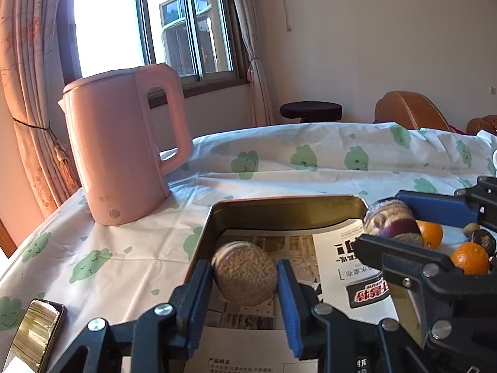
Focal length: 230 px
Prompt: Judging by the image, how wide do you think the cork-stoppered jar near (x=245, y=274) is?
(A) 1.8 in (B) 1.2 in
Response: B

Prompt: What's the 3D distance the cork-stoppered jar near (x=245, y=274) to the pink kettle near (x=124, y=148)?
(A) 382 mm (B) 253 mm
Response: B

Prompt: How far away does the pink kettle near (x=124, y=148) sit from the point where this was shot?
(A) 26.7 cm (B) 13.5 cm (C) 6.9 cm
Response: A

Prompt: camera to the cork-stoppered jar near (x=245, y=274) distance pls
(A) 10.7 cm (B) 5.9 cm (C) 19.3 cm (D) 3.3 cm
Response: A

